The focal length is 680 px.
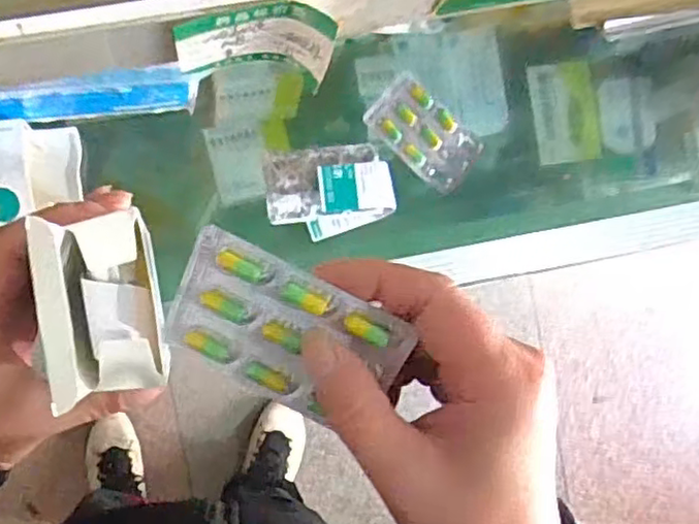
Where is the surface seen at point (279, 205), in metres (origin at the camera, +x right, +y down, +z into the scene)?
(-0.057, -0.043, 0.536)

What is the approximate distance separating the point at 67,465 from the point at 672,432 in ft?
4.194

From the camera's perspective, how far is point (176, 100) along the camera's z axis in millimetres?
501

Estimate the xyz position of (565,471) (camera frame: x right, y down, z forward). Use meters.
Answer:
(0.464, 0.461, 1.512)

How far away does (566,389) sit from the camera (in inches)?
58.48

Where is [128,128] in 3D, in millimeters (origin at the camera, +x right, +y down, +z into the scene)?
(-296, -178, 895)

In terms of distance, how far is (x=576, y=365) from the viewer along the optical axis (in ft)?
4.885

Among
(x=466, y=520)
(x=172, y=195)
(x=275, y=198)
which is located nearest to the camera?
(x=466, y=520)

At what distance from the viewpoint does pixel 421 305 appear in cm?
24.5

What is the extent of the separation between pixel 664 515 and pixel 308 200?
4.569 feet

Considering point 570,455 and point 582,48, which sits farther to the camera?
point 570,455

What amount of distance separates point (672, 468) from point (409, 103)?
131.2cm

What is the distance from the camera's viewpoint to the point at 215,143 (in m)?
0.748

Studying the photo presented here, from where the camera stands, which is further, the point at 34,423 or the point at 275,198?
the point at 275,198

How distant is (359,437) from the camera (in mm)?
240

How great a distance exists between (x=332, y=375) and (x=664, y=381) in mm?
1483

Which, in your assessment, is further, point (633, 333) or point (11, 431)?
point (633, 333)

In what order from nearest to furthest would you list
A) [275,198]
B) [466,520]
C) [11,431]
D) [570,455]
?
[466,520]
[11,431]
[275,198]
[570,455]

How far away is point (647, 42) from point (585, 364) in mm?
802

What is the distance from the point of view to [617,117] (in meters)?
0.853

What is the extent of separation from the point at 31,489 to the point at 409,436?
1174mm

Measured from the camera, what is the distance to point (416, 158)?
56.9 cm

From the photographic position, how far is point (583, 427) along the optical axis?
148.5cm
